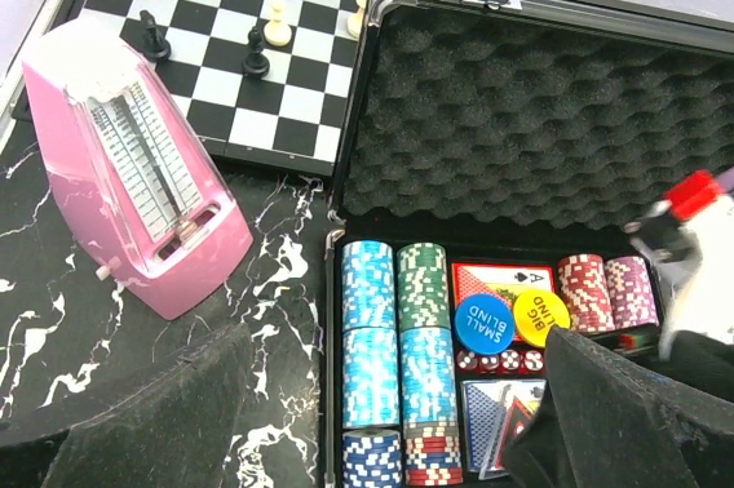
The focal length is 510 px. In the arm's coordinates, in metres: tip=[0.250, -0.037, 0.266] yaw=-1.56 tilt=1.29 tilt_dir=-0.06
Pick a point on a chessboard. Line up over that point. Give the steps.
Chessboard: at (279, 119)
Where the gripper would land: (316, 432)
Offset right in the picture ≈ -0.052 m
Offset up in the picture ≈ 0.257 m
Picture right, in the arm's axes = (cos(yaw), sin(yaw)) = (cos(-1.56), sin(-1.56)) = (0.011, -1.000)
Picture up, in the arm's axes = (-sin(yaw), cos(yaw)) = (1.000, 0.011)
Move = offset right × picture right + offset up × picture up = -0.052 × (0.011, -1.000) + 0.257 × (1.000, 0.011) = (0.256, 0.055) m
Goal = tip + move = (0.250, -0.037) + (0.256, 0.055) = (0.506, 0.018) m
Length of the move = √(0.256² + 0.055²) = 0.262 m
Lined up to begin with (within 0.02 m)? 0.262 ≥ 0.02, so no
